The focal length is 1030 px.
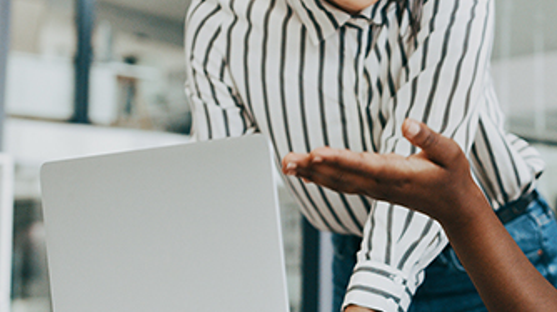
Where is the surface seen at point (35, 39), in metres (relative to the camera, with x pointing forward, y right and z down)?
(3.77, -0.87, -0.42)

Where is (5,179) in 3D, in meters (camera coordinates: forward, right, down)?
(3.40, -0.87, 0.07)

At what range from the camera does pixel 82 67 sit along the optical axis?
3.61 m

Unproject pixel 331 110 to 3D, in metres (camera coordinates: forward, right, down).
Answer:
(1.65, 0.08, -0.07)

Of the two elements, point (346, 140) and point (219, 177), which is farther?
point (346, 140)

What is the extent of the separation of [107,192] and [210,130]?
0.74m

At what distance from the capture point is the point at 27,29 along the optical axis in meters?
3.79

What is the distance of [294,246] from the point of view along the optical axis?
275 cm

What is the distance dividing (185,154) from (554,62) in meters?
1.73

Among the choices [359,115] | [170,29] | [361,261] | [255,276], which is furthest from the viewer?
[170,29]

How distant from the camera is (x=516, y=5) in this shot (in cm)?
243

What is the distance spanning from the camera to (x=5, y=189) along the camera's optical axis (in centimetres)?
339

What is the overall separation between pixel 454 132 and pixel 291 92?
0.94 ft

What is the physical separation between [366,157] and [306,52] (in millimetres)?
915

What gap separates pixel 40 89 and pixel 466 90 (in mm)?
2486

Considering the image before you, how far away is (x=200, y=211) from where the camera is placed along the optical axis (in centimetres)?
77

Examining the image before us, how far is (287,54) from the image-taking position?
1.65m

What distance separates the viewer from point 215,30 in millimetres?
1664

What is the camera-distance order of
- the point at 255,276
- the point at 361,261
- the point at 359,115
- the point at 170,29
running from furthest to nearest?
the point at 170,29, the point at 359,115, the point at 361,261, the point at 255,276

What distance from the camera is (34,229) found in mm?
3533

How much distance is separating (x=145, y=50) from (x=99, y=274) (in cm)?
259

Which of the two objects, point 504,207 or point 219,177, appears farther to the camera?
point 504,207

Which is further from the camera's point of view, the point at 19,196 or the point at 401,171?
the point at 19,196
